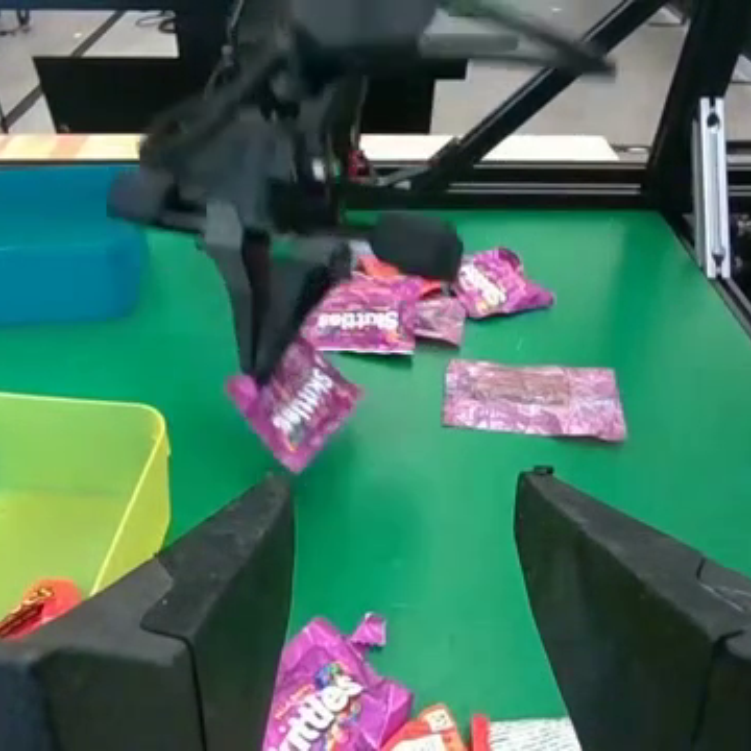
<question>If x runs from the photo's left edge rightward, is the magenta packet at x=545, y=399's x minus the reddish-pink packet at x=295, y=409's x negative?</question>
<answer>no</answer>
<question>Which direction, left or right, do you sweep the magenta packet at x=545, y=399 to get it farther from the gripper, as the camera sees it?</question>
<answer>right</answer>
<question>Of two statements, 'the yellow-green bin at x=9, y=499 is left of the centre' and 'the yellow-green bin at x=9, y=499 is right of the centre', which is true, the second or the first?</question>
<answer>the first</answer>
<question>Which side of the image centre has room free of the yellow-green bin at x=9, y=499, left or right?</question>
<answer>right</answer>
